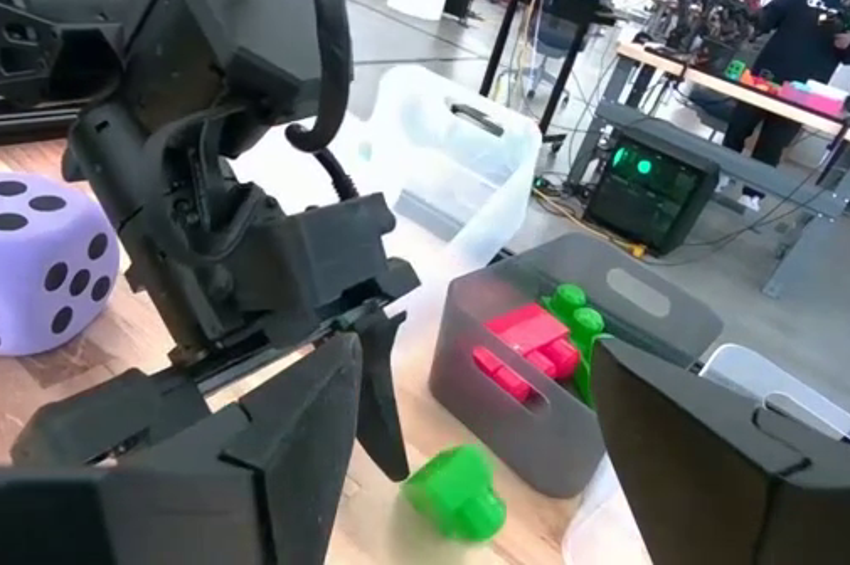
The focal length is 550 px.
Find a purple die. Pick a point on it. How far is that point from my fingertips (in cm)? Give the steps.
Where the fingertips would meet: at (479, 357), depth ≈ 10.9 cm
Purple die: at (0, 239), depth ≈ 27.4 cm
Forward = object depth - fingertip depth = 27.4 - 10.9 = 16.5 cm
Right of the fingertips ≈ -22.5 cm
Down from the fingertips ≈ -3.1 cm
Straight-line distance = sqrt(forward^2 + right^2 + down^2) = sqrt(16.5^2 + (-22.5)^2 + (-3.1)^2) = 28.1 cm
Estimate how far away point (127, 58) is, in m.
0.208
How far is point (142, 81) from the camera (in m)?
0.200
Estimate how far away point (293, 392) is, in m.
0.078
